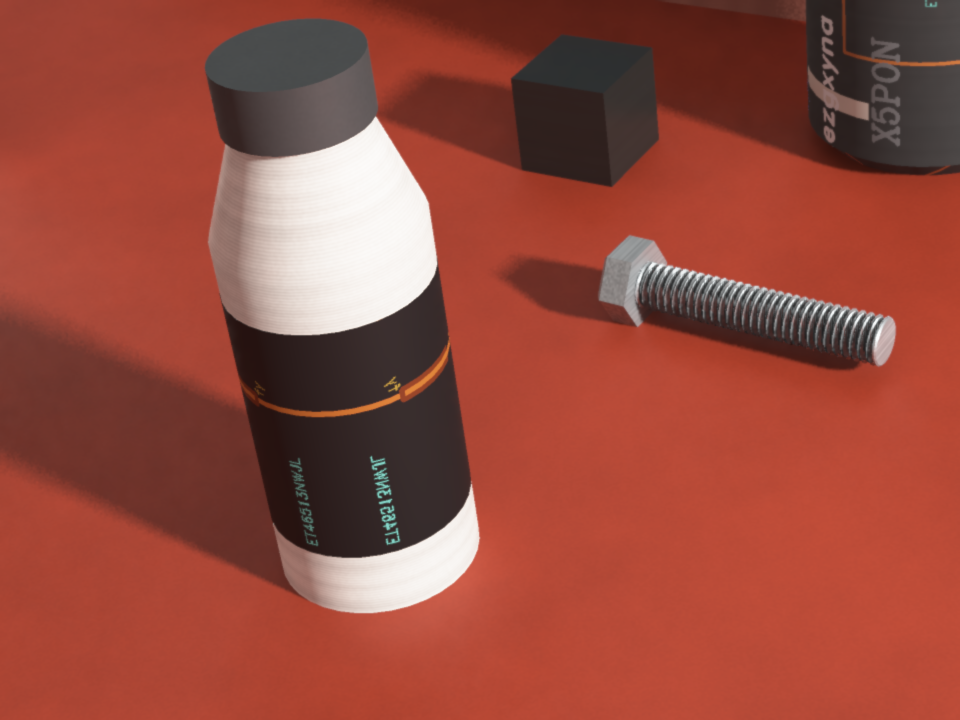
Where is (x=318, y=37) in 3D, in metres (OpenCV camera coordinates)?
(-0.030, -0.060, 0.358)

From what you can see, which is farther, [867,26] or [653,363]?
[867,26]

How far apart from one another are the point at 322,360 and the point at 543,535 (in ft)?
0.249

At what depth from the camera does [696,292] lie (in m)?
0.462

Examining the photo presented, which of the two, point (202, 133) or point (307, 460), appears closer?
point (307, 460)

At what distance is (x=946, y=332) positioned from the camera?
1.507 feet

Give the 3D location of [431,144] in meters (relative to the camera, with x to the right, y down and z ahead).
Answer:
(-0.014, -0.063, 0.569)

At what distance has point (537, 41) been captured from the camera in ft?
2.028

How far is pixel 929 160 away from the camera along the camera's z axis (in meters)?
0.511

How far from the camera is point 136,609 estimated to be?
41.1 cm

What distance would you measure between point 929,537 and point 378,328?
0.409ft

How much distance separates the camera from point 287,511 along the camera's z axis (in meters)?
0.394

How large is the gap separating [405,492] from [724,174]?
0.609 feet

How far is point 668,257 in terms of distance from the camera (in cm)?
50.2

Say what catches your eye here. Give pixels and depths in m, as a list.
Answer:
- cube [586,109]: 0.525 m

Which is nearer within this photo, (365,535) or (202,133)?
(365,535)

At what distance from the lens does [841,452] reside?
1.399 ft

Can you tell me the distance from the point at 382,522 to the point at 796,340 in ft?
0.390
